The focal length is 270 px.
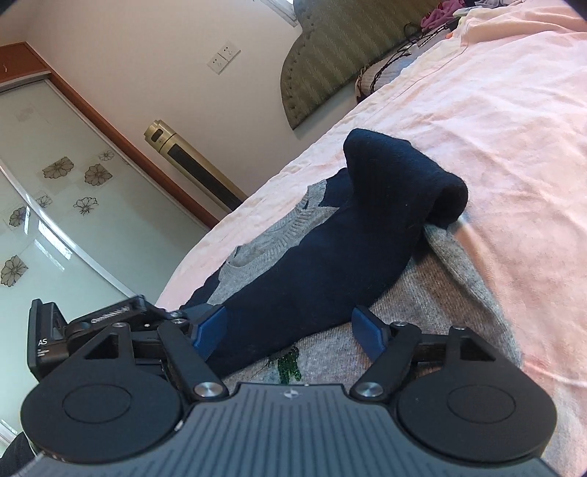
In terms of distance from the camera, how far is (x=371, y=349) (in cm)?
10.1

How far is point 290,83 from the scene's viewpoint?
112.1cm

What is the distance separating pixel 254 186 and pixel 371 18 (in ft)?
3.547

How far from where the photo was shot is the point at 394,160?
5.26 inches

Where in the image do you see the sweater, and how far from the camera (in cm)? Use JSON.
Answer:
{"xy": [459, 294], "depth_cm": 10.6}

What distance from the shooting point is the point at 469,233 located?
12.3 cm

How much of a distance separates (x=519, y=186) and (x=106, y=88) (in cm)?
184.3

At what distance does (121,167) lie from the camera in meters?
1.282

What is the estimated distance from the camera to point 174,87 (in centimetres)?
116.7

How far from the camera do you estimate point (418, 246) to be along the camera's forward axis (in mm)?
144

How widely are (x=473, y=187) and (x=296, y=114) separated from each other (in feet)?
4.014

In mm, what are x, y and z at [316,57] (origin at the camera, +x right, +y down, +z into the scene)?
(118, -867, 1032)

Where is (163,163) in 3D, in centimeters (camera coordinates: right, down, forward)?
(-74.2, -48.2, 141.6)

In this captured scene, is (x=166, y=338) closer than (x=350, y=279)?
Yes

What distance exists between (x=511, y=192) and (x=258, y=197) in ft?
1.735

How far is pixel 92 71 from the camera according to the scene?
1065 millimetres

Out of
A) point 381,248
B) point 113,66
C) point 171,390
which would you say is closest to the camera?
point 171,390

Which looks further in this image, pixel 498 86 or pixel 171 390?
pixel 498 86
